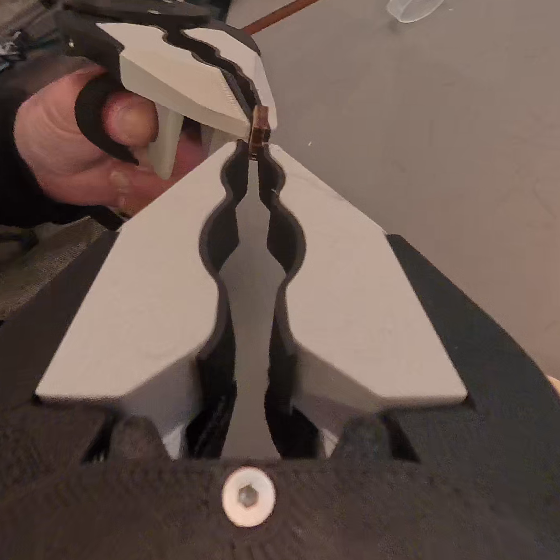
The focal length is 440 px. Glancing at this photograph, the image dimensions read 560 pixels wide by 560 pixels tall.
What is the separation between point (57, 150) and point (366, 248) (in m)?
0.208

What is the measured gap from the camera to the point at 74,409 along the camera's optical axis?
0.066 m

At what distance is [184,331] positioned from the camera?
0.075 m

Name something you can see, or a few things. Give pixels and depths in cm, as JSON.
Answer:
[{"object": "grey table", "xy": [527, 176], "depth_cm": 25.1}]

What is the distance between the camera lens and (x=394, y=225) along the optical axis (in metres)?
0.273

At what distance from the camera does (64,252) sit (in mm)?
1518

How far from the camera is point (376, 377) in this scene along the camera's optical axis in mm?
72

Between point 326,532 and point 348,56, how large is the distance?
37.4 centimetres

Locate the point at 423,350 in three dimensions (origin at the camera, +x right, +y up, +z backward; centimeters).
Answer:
(2.2, -1.0, -7.6)

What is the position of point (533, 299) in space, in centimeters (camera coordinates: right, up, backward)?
(12.0, -0.6, -22.8)

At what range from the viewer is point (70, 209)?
0.982 feet

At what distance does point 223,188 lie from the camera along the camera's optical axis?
0.106 meters

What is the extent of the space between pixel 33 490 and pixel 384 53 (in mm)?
369

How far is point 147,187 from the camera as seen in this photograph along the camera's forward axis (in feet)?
0.756
